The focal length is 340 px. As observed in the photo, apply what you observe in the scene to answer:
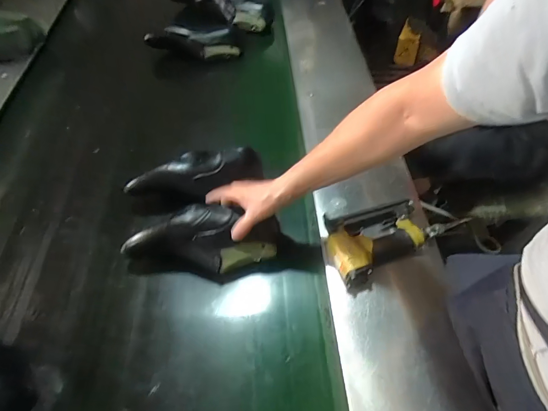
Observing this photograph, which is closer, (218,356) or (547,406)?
(547,406)

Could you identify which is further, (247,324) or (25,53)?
(25,53)

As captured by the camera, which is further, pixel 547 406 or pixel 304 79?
pixel 304 79

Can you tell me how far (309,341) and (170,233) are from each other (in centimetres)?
30.7

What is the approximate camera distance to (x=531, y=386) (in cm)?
35.0

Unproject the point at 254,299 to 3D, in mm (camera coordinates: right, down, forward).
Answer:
(-35, 174, 624)

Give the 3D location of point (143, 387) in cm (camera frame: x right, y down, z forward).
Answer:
(-20.5, 28.6, 53.0)

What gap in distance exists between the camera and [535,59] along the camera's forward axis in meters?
0.213

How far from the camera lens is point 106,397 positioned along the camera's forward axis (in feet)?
1.731

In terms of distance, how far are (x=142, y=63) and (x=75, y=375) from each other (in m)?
1.059

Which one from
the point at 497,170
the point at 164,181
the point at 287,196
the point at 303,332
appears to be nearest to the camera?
the point at 287,196

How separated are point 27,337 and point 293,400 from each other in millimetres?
462

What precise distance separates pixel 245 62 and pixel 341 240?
75.9 centimetres

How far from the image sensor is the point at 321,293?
2.077ft

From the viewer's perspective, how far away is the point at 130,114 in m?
1.385

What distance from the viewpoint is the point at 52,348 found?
1.903ft

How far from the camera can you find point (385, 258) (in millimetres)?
639

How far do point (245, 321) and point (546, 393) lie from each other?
41.9 centimetres

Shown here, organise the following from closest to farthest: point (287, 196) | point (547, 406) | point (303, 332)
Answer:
point (547, 406) → point (287, 196) → point (303, 332)

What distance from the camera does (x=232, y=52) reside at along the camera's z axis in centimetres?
105.6

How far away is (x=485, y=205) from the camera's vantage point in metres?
1.020

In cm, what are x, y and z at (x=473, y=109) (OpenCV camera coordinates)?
(17.0, -8.1, 28.7)

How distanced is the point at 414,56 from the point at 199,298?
78.92 inches
